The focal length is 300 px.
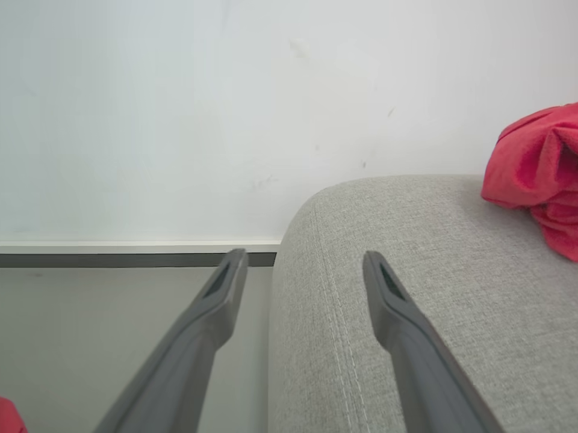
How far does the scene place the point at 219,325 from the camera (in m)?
0.083

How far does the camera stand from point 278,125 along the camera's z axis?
0.521 m

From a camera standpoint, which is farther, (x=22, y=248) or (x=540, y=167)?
(x=22, y=248)

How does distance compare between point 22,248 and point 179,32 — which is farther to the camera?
point 22,248

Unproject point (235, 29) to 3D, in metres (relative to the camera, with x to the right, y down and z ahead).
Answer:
(-0.077, -0.271, 0.446)

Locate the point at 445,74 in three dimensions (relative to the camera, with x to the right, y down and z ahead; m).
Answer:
(0.260, -0.237, 0.482)

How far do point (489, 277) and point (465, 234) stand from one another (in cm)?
4.6

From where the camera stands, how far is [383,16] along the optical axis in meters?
0.440

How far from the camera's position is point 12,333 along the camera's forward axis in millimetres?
515

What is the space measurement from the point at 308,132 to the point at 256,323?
36.7cm

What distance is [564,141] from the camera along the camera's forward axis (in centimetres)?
15.2

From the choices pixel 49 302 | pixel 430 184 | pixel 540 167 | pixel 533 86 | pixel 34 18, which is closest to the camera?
pixel 540 167

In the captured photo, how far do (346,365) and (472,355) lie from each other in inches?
2.46

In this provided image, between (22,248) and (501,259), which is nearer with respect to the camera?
(501,259)

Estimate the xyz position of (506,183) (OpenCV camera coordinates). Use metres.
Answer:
(0.144, -0.023, 0.185)

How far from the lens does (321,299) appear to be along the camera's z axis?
19.6cm

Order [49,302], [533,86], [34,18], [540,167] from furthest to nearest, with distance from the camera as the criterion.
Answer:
[49,302], [533,86], [34,18], [540,167]

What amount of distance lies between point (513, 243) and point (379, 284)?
0.163 metres

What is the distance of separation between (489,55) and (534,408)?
1.805 feet

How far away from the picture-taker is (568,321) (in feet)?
0.432

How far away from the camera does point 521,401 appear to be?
0.107 metres

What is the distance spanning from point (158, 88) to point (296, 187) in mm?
281

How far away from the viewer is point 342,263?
208 mm
